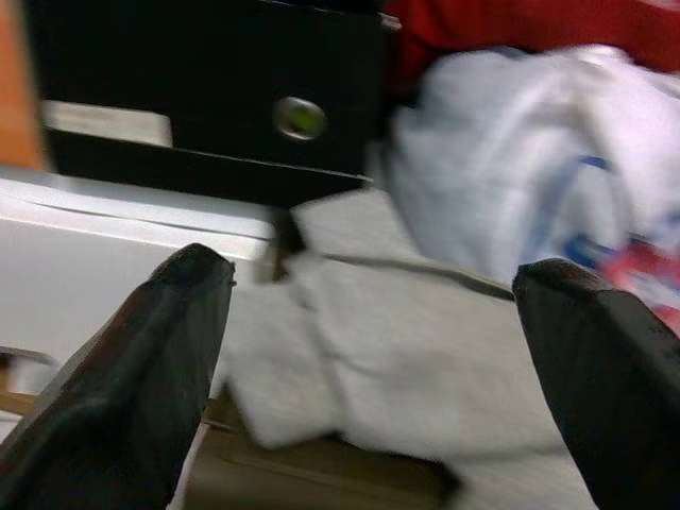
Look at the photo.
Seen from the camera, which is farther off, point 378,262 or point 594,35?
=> Out of point 378,262 and point 594,35, the one further from the camera is point 594,35.
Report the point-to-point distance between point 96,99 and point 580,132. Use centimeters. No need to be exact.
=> A string stretched from point 96,99 to point 580,132 would measure 28 cm.
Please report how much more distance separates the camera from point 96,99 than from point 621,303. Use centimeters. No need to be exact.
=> Measured from the camera, point 96,99 sits behind point 621,303 by 18 cm.
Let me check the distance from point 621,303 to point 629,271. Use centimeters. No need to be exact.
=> The distance from point 621,303 to point 629,271 is 21 cm.
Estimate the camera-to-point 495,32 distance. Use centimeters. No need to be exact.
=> The range from the camera to point 495,32 is 33 cm.
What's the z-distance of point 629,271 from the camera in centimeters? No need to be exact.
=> From the viewpoint of this photo, point 629,271 is 25 cm away.
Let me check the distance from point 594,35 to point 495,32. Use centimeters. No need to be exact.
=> The segment joining point 594,35 and point 495,32 has a length of 7 cm.
